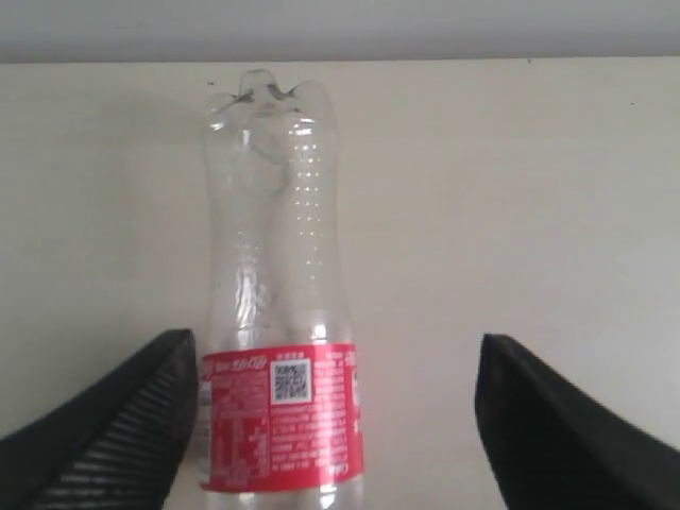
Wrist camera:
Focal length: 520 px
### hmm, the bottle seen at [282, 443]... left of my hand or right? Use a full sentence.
The bottle seen at [282, 443] is positioned to the gripper's left.

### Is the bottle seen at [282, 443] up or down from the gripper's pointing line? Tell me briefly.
Go down.

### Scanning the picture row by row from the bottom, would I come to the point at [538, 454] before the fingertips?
Yes.

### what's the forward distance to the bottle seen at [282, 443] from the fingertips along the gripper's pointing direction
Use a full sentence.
In the pointing direction, the distance still to close between the jaws and the bottle seen at [282, 443] is 0.04 meters.

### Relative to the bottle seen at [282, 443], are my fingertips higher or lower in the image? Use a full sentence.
The fingertips are higher in the image.

